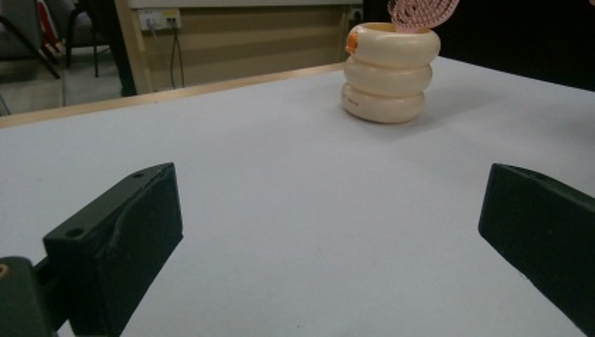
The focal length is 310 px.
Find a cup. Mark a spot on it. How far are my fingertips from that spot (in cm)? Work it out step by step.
Where the fingertips would meet: at (325, 186), depth ≈ 11.2 cm
Cup: at (389, 73), depth ≈ 32.5 cm
Forward = object depth - fingertip depth = 32.5 - 11.2 = 21.3 cm
Right of the fingertips ≈ 8.9 cm
Down from the fingertips ≈ -10.8 cm
Total distance = √(forward² + right² + down²) = √(21.3² + 8.9² + (-10.8)²) = 25.5 cm
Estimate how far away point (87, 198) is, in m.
0.22
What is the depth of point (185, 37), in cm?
143.9
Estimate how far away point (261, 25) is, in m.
1.57
